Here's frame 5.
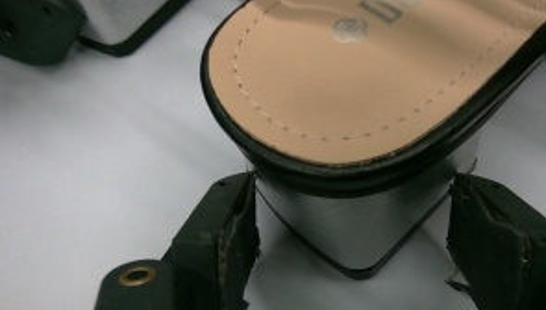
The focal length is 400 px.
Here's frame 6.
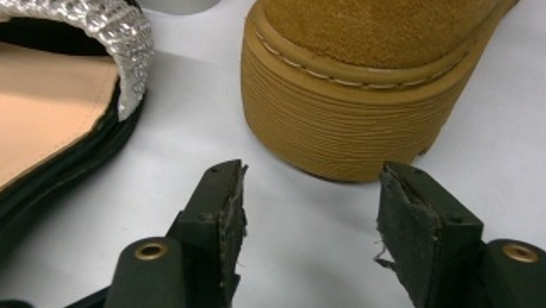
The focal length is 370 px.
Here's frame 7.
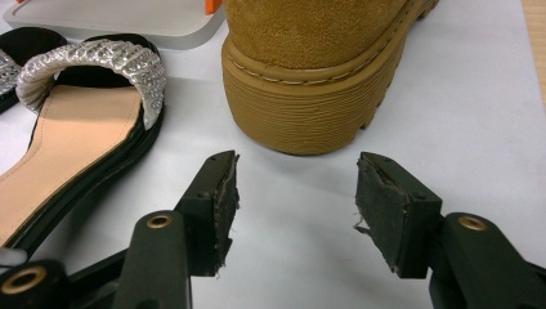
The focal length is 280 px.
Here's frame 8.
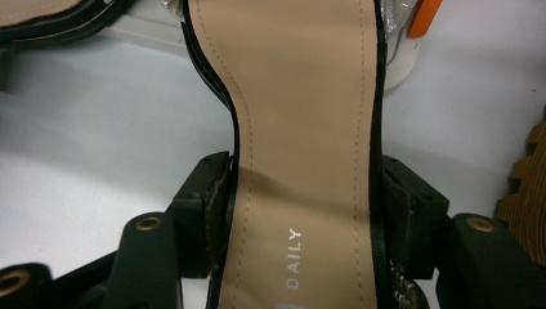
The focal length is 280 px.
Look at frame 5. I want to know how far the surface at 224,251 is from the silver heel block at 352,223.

2.7 cm

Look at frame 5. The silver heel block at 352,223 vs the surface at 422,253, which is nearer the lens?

the silver heel block at 352,223

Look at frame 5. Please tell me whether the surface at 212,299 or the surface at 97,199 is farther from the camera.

the surface at 97,199

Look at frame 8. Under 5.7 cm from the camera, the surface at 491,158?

no

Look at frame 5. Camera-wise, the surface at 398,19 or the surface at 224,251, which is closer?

the surface at 224,251

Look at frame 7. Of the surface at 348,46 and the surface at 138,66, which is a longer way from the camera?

the surface at 138,66

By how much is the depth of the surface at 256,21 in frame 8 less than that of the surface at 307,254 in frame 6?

3.7 cm

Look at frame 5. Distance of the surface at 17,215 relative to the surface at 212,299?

9.3 cm

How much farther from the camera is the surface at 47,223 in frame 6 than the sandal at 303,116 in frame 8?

5.5 cm

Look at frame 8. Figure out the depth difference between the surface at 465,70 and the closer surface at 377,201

5.1 cm

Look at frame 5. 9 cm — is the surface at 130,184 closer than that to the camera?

no

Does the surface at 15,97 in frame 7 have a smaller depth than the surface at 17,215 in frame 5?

no

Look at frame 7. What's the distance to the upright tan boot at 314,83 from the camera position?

11.8 cm

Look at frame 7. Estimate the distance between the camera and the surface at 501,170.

13.2 cm

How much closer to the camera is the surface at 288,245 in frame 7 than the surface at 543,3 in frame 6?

8.2 cm

